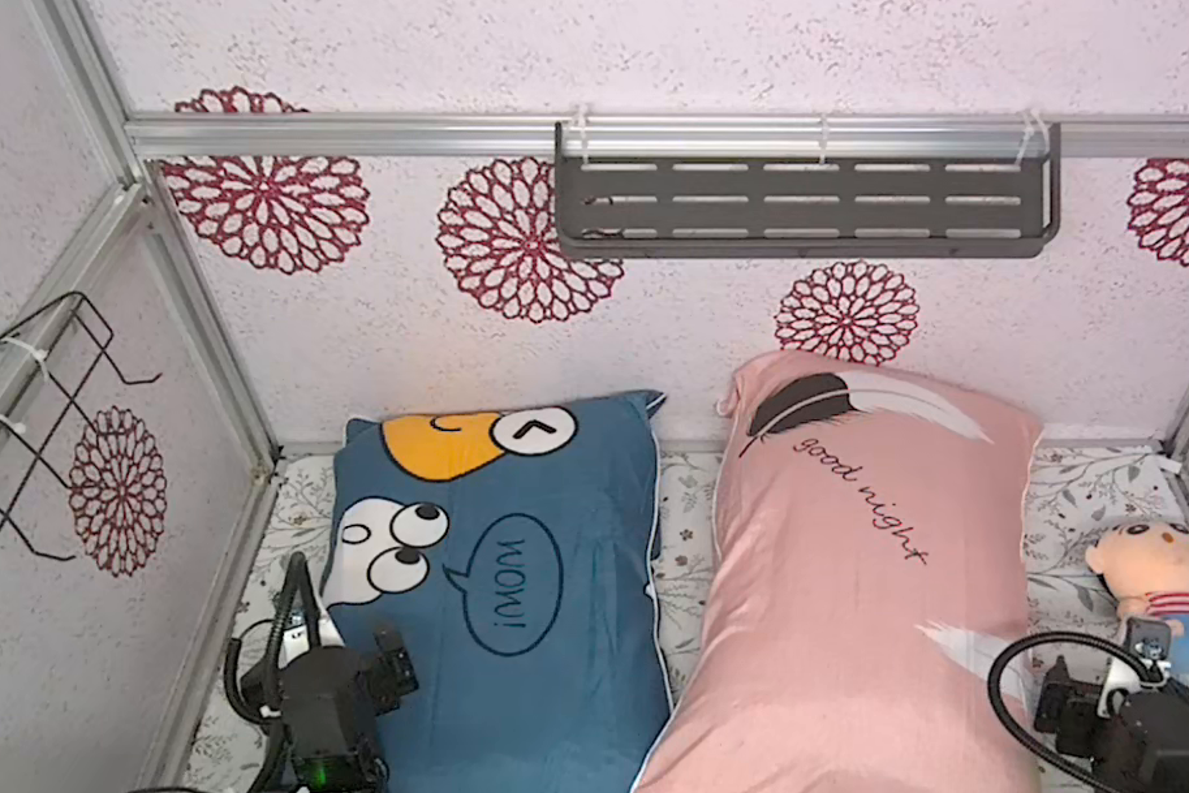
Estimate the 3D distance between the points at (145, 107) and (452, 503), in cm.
48.0
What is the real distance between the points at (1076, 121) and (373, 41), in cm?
67.2
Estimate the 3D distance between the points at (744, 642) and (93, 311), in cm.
65.6
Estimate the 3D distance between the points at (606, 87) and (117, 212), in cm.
48.3
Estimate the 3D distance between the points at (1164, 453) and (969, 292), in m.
0.384
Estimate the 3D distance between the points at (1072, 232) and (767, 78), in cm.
38.1
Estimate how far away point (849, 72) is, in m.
0.918
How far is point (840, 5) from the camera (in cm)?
87.6
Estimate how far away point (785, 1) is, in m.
0.873
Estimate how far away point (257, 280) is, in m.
1.083
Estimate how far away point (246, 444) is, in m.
1.238
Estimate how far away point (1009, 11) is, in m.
0.874
